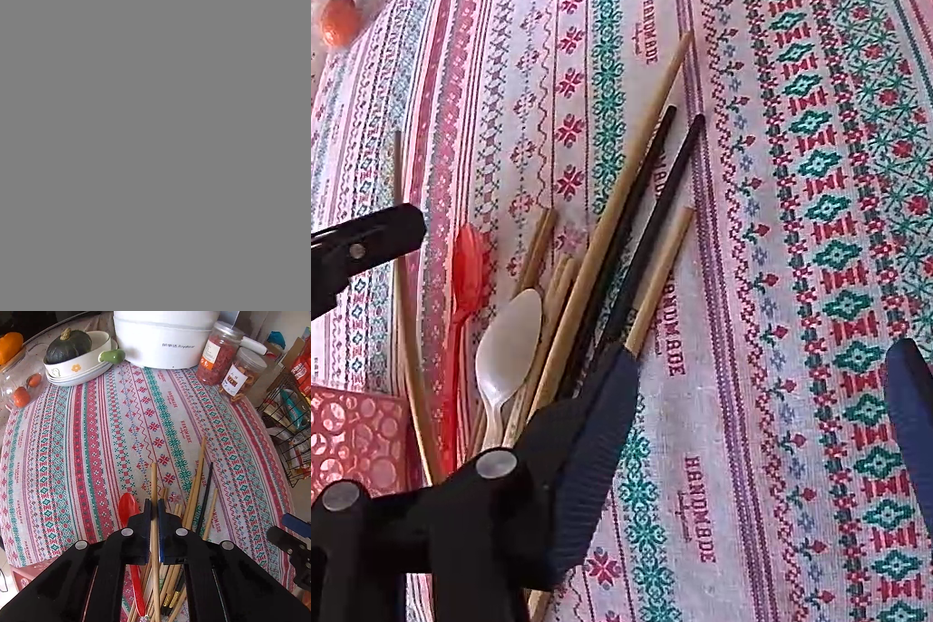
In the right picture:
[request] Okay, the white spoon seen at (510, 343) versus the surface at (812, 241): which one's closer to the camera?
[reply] surface at (812, 241)
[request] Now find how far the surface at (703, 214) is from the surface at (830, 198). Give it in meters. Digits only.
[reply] 0.05
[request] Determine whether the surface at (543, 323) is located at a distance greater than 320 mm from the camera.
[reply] nope
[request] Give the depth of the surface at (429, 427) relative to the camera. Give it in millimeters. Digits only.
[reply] 284
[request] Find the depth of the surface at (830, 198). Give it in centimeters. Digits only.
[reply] 18
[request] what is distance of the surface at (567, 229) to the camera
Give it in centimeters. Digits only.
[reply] 25
